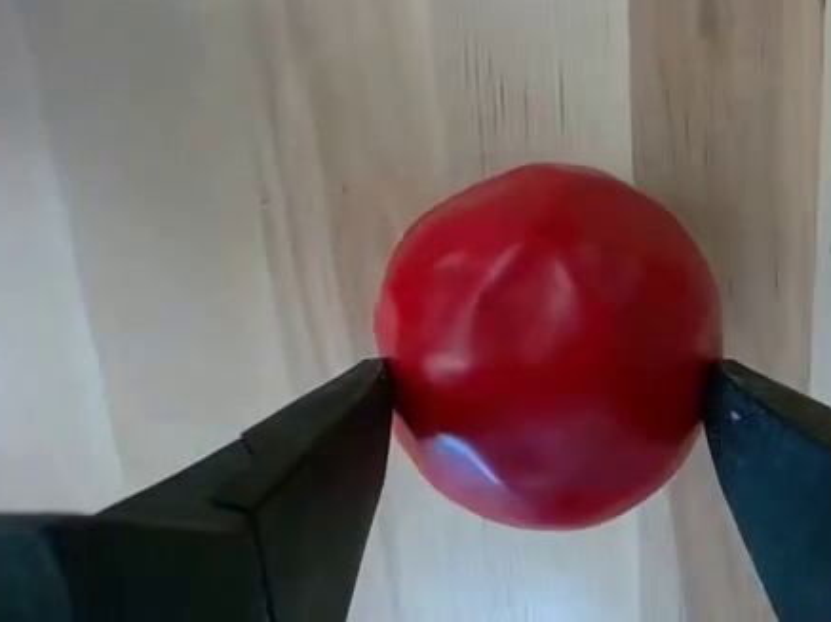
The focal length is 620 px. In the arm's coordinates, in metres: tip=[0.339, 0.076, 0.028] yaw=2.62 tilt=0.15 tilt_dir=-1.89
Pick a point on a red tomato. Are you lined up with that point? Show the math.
Red tomato: pixel (548, 341)
Spot straight below the gripper: (555, 391)
Offset right in the image ≈ -0.002 m
Offset up in the image ≈ 0.013 m
Image right, in the arm's axes = (cos(yaw), sin(yaw)) = (cos(2.62), sin(2.62)) = (-0.867, 0.498)
Image up, in the arm's axes = (-sin(yaw), cos(yaw)) = (-0.498, -0.867)
Move = offset right · image right + offset up · image up = -0.002 · (-0.867, 0.498) + 0.013 · (-0.498, -0.867) = (-0.005, -0.012) m
Goal = tip + move = (0.339, 0.076) + (-0.005, -0.012) = (0.334, 0.064) m
Length of the move = √((-0.005)² + (-0.012)²) = 0.013 m
Lined up (within 0.02 m)? 0.013 < 0.02, so yes
